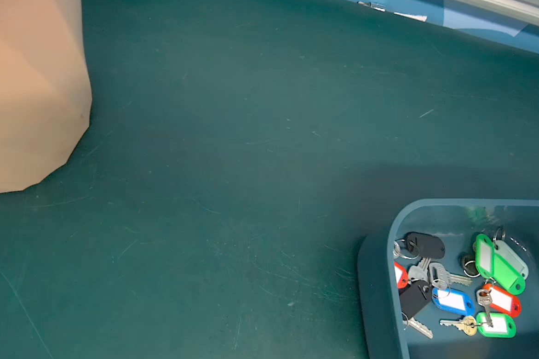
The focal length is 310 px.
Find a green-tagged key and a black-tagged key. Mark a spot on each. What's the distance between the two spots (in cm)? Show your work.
Green-tagged key: pixel (492, 265), depth ≈ 31.5 cm
Black-tagged key: pixel (425, 246), depth ≈ 30.9 cm
Gap in the image plane ≈ 7.5 cm
Depth gap = 31.5 - 30.9 = 0.6 cm
Straight-line distance = √(gap in the image plane² + depth gap²) = √(7.5² + 0.6²) = 7.5 cm
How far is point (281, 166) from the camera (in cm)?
30.0
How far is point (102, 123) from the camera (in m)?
0.27
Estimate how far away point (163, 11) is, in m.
0.31
